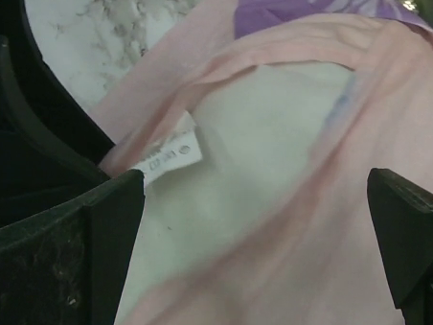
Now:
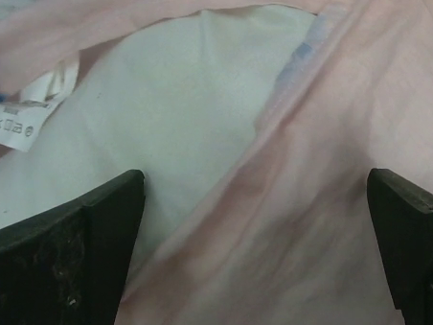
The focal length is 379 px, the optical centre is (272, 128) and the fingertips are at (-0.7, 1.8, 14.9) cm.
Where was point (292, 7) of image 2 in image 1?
[334, 63]
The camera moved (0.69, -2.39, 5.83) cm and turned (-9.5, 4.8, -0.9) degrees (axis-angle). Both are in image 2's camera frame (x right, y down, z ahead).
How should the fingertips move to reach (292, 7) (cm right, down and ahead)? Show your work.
Same point in image 1: (334, 63)
Lens distortion: too large to triangulate
Depth ≈ 15.8 cm
Right of the camera = (x - centre x) * depth / focal length = (292 - 272) * 15.8 / 379 = 0.8 cm
Down from the camera = (y - centre y) * depth / focal length = (7 - 128) * 15.8 / 379 = -5.0 cm
Offset = (right, down, depth) - fingertips = (0.8, -5.0, 15.8) - (-0.7, 1.8, 14.9) = (1.5, -6.8, 0.9) cm
Would the fingertips close on that exact spot? no
